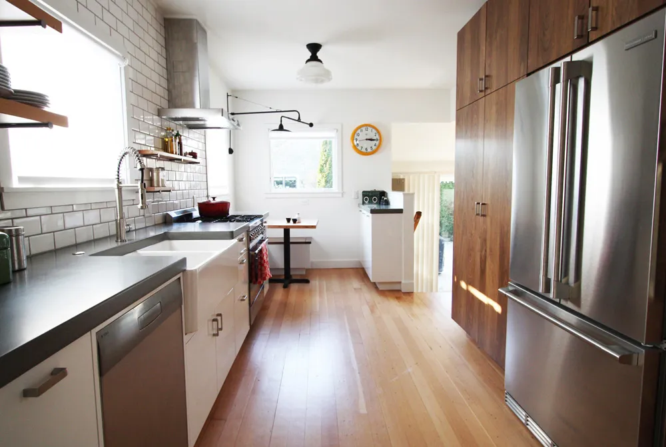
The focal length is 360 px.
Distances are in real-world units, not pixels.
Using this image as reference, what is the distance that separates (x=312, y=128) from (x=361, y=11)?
7.99 ft

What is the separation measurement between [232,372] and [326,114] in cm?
390

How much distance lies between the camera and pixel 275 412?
78.1 inches

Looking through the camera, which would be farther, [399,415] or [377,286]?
[377,286]

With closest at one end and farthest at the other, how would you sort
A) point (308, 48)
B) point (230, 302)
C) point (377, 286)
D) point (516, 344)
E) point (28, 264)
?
point (28, 264)
point (516, 344)
point (230, 302)
point (308, 48)
point (377, 286)

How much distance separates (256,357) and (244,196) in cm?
315

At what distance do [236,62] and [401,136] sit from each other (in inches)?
118

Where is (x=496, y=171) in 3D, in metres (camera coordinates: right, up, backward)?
(1.01, 0.32, -2.22)

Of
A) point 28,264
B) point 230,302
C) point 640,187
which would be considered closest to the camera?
point 640,187

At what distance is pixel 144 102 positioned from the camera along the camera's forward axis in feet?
8.50

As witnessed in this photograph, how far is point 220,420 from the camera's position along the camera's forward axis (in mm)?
1914

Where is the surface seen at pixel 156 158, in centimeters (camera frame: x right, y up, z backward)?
(-137, 50, -276)

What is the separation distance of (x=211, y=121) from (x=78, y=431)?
2.78 metres

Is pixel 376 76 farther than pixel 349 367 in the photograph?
Yes

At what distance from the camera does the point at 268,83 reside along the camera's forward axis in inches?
193

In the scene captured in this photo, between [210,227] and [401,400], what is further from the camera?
[210,227]

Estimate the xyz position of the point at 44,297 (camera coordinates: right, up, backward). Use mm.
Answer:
(-793, -203, -982)

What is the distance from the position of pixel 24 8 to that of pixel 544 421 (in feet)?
8.53

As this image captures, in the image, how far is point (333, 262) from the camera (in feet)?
18.0

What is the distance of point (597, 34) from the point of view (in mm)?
1404

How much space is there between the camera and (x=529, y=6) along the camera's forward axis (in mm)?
1854

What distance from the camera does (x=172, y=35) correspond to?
3.00 metres

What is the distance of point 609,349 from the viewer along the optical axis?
4.10 ft
